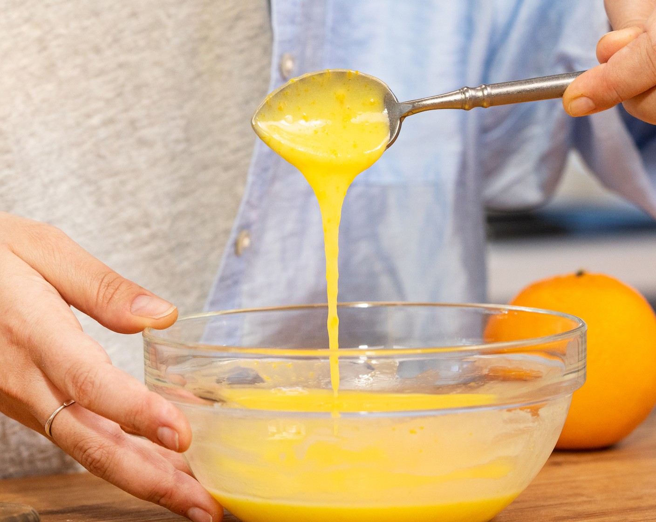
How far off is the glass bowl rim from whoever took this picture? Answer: about 0.38 meters
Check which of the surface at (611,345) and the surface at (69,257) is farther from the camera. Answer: the surface at (611,345)
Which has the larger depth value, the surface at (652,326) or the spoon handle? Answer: the surface at (652,326)
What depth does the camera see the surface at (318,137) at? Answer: about 0.48 meters
